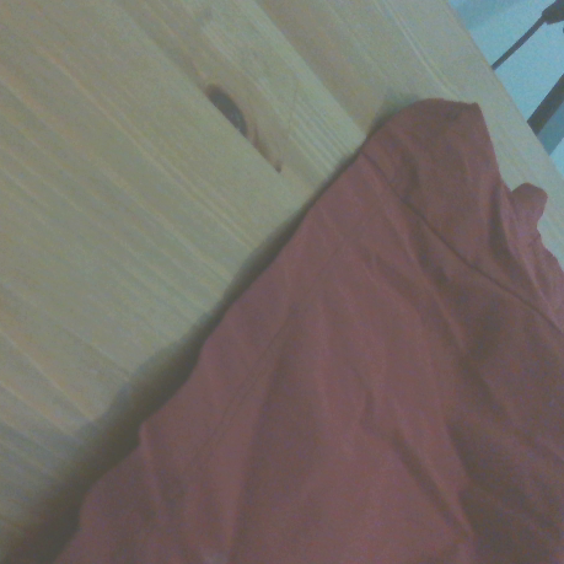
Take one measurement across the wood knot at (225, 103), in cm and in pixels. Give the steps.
True size ≈ 1.9 cm
Endpoints: (208, 85), (248, 129)
Size in pixels = sqrt((248 - 208)^2 + (129 - 85)^2) = 59 px
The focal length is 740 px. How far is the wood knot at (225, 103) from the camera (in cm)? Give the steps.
Distance from the camera = focal length * true size / size in pixels = 740 * 1.9 / 59 = 23.8 cm
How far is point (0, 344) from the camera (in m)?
0.150
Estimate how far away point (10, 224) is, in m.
0.160
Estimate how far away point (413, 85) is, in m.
0.351
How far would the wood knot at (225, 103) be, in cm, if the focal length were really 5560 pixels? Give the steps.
Distance from the camera = focal length * true size / size in pixels = 5560 * 1.9 / 59 = 179.1 cm
